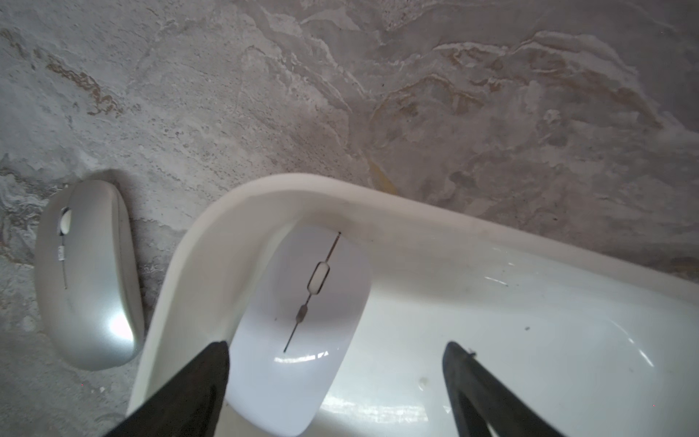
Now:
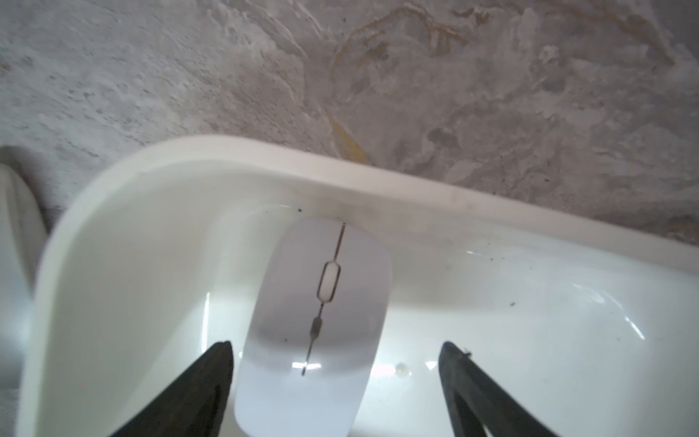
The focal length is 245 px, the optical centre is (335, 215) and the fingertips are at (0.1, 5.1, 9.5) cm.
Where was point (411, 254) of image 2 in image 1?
[433, 275]
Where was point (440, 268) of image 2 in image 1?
[459, 288]
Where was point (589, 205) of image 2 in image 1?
[596, 243]
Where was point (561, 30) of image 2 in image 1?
[562, 98]
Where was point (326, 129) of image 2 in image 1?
[365, 168]
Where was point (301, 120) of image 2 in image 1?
[344, 159]
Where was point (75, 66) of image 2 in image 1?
[172, 112]
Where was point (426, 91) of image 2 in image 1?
[449, 141]
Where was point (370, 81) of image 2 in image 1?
[402, 132]
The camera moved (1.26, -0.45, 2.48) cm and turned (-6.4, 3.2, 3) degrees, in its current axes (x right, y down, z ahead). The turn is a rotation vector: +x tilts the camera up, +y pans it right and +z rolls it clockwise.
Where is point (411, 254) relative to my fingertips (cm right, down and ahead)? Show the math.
In image 1: (433, 275)
Lens distortion: small, but non-square pixels can throw off triangulation
Depth ≈ 12.6 cm
Right of the camera = (x − centre x) × depth ÷ focal length = (411 − 335) × 12.6 ÷ 245 = 3.9 cm
Down from the camera = (y − centre y) × depth ÷ focal length = (254 − 215) × 12.6 ÷ 245 = 2.0 cm
From the fingertips = (right, down, depth) − fingertips = (3.9, 2.0, 12.6) − (0.1, 5.1, 9.5) = (3.8, -3.1, 3.1) cm
If I closed now, would that point be between the fingertips? no
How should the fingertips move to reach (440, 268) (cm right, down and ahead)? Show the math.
In image 1: (459, 288)
Lens distortion: small, but non-square pixels can throw off triangulation
Depth ≈ 12.6 cm
Right of the camera ≈ 5.4 cm
Down from the camera ≈ 2.5 cm
From the fingertips = (right, down, depth) − fingertips = (5.4, 2.5, 12.6) − (0.1, 5.1, 9.5) = (5.3, -2.6, 3.1) cm
If I closed now, would that point be between the fingertips? no
